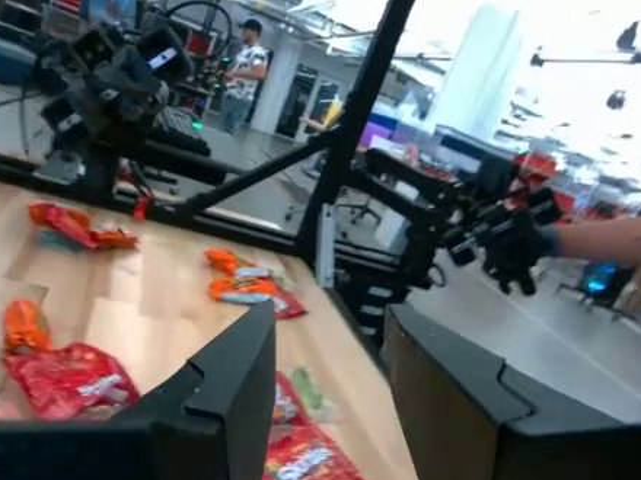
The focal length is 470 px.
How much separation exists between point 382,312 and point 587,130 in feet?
15.18

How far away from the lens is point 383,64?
30.04 inches

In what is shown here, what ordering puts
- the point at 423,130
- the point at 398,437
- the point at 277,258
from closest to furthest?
1. the point at 398,437
2. the point at 277,258
3. the point at 423,130

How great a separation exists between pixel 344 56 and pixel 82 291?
486.8 centimetres

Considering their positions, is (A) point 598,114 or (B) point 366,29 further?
(B) point 366,29

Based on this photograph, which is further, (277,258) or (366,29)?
(366,29)

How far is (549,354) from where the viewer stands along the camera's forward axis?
3.65 m

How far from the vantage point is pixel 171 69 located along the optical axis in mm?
548

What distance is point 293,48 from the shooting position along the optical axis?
189.84 inches

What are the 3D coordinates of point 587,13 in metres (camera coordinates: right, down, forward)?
(2.435, -2.073, 4.453)

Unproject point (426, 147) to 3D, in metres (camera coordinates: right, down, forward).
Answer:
(0.564, -0.499, 2.593)

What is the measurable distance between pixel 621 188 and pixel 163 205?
4995 millimetres

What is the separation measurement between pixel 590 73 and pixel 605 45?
0.828 ft

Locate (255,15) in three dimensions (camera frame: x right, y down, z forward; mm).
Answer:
(-665, -2281, 4739)

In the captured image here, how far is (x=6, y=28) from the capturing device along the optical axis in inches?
40.27

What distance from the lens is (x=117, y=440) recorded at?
34mm

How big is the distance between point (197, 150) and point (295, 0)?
433.6 centimetres

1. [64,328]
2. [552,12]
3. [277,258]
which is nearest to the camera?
[64,328]

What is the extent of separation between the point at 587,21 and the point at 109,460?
215.23 inches

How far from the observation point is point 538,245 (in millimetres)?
765

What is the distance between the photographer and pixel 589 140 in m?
4.68

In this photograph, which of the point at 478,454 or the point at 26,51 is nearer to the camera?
the point at 478,454

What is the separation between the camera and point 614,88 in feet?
14.91
